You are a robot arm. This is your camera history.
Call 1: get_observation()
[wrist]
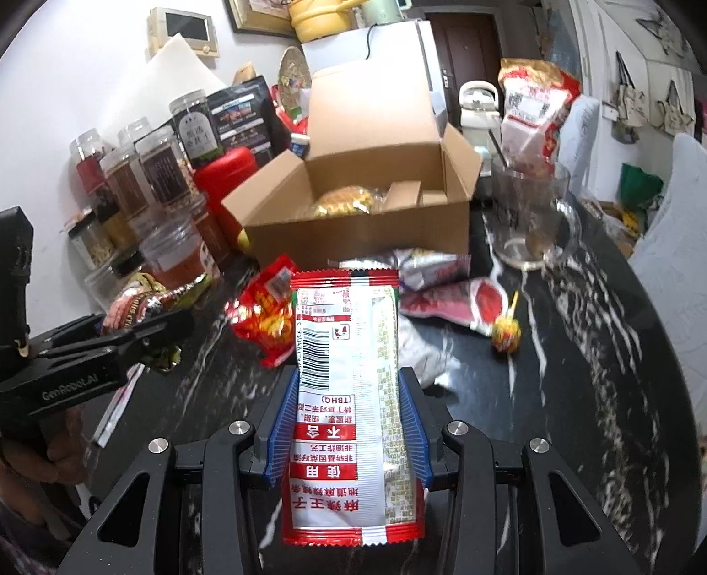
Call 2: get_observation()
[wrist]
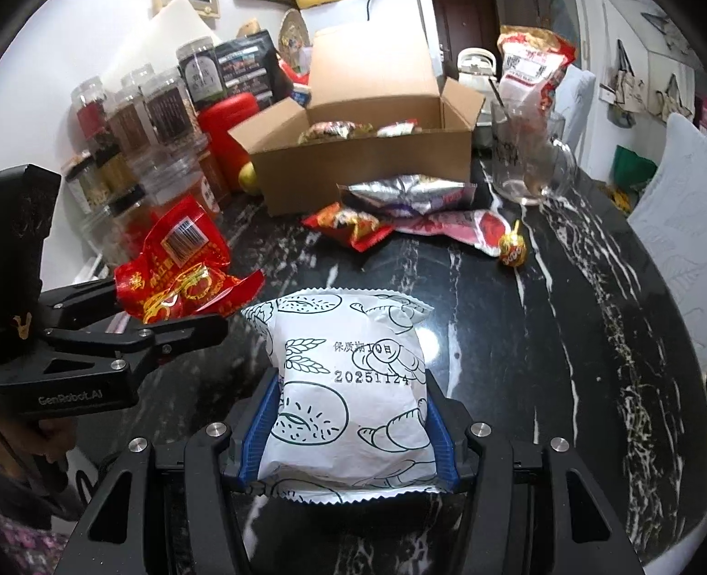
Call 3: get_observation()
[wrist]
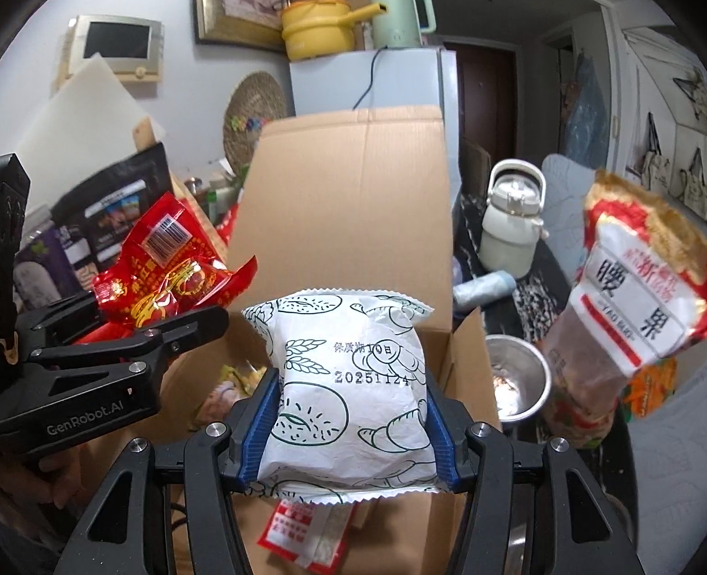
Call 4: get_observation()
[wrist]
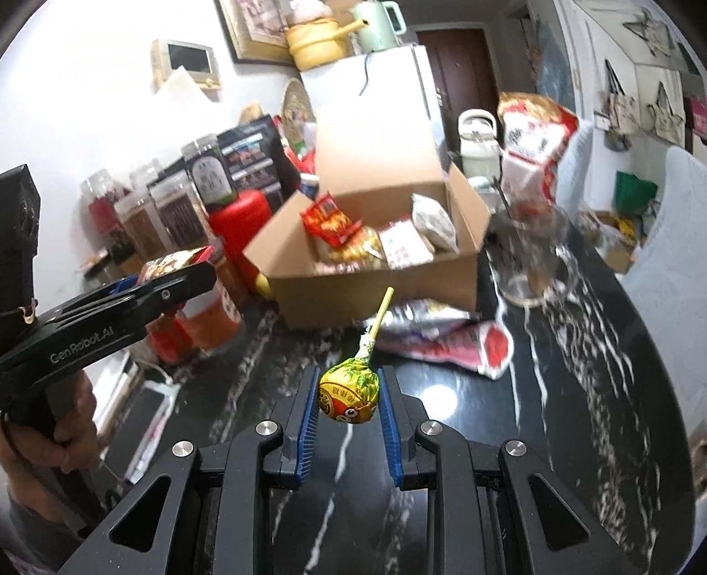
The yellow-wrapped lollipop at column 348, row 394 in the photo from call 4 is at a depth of 10.3 cm.
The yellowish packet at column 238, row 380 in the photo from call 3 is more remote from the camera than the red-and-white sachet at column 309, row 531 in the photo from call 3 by 10.2 cm.
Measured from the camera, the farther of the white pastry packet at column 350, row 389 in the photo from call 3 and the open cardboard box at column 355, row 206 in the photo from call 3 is the open cardboard box.
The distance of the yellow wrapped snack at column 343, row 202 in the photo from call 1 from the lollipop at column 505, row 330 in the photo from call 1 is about 30.3 cm.
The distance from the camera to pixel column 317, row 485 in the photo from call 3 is 7.3 cm.
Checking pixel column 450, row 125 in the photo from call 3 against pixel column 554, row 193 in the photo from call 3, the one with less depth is pixel column 554, row 193 in the photo from call 3.
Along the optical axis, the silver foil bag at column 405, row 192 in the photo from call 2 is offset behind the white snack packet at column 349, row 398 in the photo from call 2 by 16.7 cm.
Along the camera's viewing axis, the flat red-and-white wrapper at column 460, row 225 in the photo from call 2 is 24.5 cm out.
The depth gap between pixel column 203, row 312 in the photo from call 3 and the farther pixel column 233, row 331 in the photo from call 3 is 15.2 cm.
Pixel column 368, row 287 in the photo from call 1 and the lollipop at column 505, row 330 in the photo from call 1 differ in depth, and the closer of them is pixel column 368, row 287 in the photo from call 1.
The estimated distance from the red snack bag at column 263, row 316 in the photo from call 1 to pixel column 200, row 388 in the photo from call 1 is 10.2 cm.
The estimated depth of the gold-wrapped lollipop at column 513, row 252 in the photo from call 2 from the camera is 19.7 cm.
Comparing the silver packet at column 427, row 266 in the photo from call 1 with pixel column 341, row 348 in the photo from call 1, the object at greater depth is the silver packet at column 427, row 266 in the photo from call 1.
